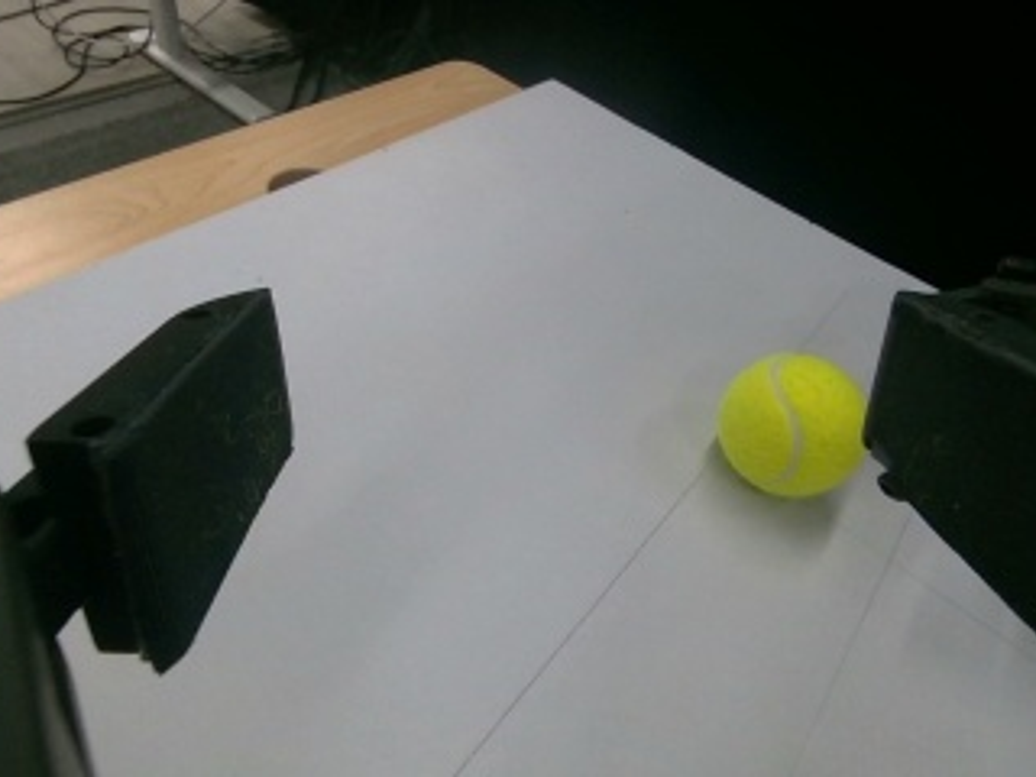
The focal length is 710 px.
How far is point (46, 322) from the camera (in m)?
0.33
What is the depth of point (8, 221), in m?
0.40
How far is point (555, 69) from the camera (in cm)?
144.0
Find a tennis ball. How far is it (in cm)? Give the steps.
Location: (794, 403)
Opposite edges: (793, 354), (793, 496)
Apparent size = 496 - 354 = 142 px
Actual size ≈ 6.4 cm
Depth = focal length × actual size / apparent size = 710 × 6.4 / 142 = 32.0 cm
